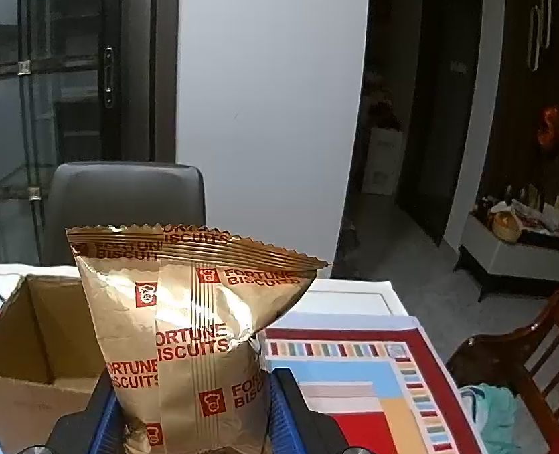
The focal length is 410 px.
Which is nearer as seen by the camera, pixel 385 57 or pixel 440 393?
pixel 440 393

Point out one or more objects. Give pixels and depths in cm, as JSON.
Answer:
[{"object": "upright glossy gold biscuit bag", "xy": [189, 342], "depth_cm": 8.8}, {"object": "box", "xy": [35, 362], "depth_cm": 36.9}]

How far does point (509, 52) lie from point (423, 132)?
4.183 ft

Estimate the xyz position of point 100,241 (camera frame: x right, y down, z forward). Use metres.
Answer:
(-0.045, 0.003, 0.097)

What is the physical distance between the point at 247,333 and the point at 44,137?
156.3 cm

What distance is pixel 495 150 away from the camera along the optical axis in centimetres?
222.8

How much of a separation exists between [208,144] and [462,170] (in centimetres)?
189.5

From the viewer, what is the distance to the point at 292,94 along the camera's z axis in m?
1.286

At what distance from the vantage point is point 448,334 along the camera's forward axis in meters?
1.854

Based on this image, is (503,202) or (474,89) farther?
(474,89)

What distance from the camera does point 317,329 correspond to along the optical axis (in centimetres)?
59.9

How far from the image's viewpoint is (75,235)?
0.314 feet

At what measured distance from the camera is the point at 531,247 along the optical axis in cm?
202.1

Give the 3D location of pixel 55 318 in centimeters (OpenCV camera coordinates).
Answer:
(-23.1, 9.4, 37.7)

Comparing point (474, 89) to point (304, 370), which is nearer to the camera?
point (304, 370)

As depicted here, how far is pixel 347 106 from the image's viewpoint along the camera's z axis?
1322mm

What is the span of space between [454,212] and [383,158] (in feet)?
3.433

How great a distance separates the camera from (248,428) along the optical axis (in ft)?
0.310
